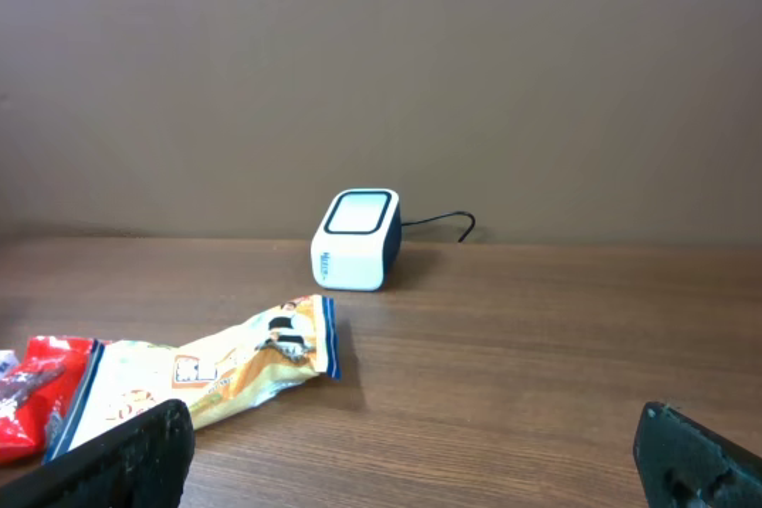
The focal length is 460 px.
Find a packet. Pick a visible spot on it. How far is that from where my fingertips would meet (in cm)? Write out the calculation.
Where the fingertips would meet: pixel (413, 423), depth ≈ 9.5 cm
Packet: pixel (227, 371), depth ≈ 35.8 cm
Forward = object depth - fingertip depth = 35.8 - 9.5 = 26.3 cm
Right of the fingertips ≈ -14.5 cm
Down from the fingertips ≈ 5.6 cm
Total distance = √(forward² + right² + down²) = √(26.3² + (-14.5)² + 5.6²) = 30.5 cm
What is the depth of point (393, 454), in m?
0.319
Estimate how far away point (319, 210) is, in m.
0.688
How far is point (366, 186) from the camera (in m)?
0.652
